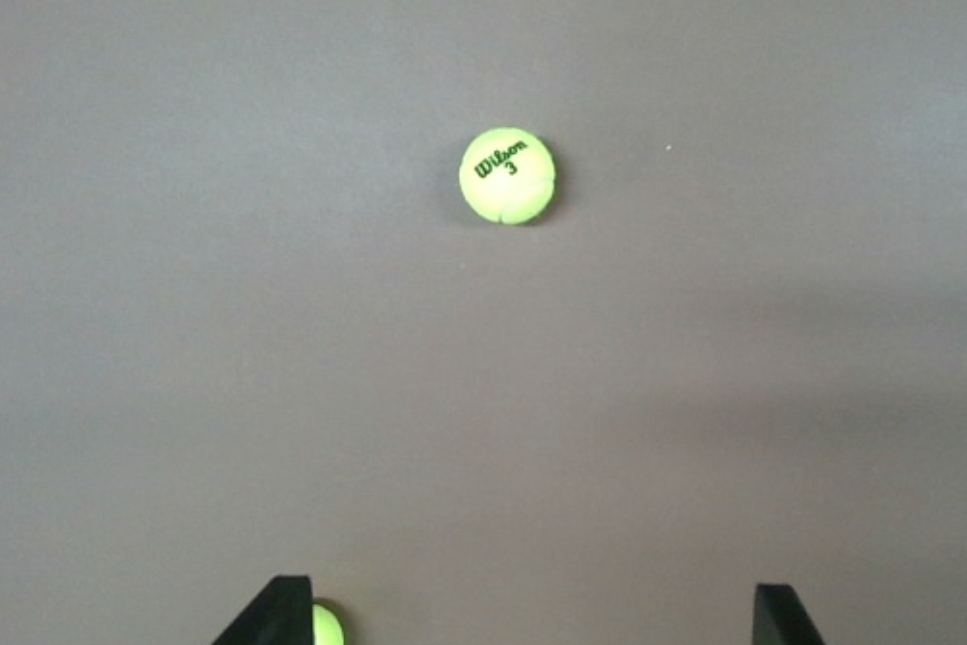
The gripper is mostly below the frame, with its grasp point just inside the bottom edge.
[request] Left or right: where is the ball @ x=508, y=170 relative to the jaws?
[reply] left
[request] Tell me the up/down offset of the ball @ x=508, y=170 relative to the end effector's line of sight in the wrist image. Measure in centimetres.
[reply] 14.9 cm up
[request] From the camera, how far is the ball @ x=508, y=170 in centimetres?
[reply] ~51.6 cm
